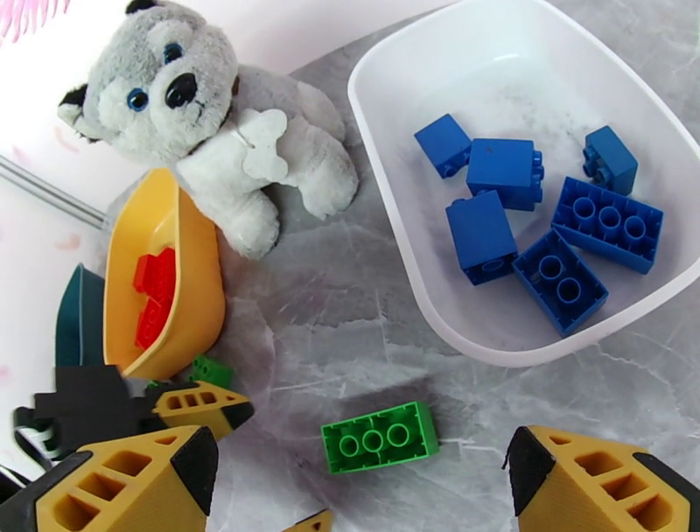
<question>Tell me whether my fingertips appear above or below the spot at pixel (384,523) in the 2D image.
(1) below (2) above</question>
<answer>2</answer>
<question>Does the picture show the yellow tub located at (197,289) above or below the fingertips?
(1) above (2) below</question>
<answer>1</answer>
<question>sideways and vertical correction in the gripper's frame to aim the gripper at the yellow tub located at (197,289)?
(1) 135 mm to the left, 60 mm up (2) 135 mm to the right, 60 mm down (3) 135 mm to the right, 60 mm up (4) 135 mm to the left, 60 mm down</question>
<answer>4</answer>
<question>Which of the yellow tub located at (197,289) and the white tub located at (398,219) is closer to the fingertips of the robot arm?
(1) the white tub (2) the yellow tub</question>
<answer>1</answer>
